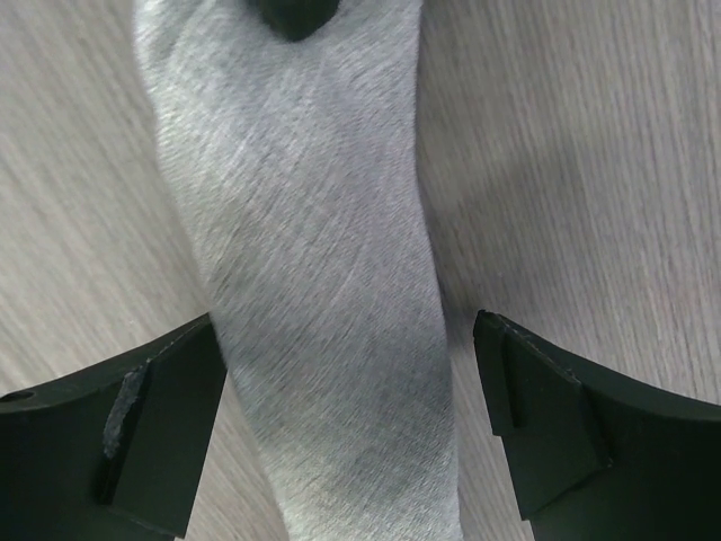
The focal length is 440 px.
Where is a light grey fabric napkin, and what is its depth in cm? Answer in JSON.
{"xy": [286, 140], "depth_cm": 11.0}
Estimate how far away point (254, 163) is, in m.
0.110
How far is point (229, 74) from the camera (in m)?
0.105
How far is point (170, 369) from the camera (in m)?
0.101
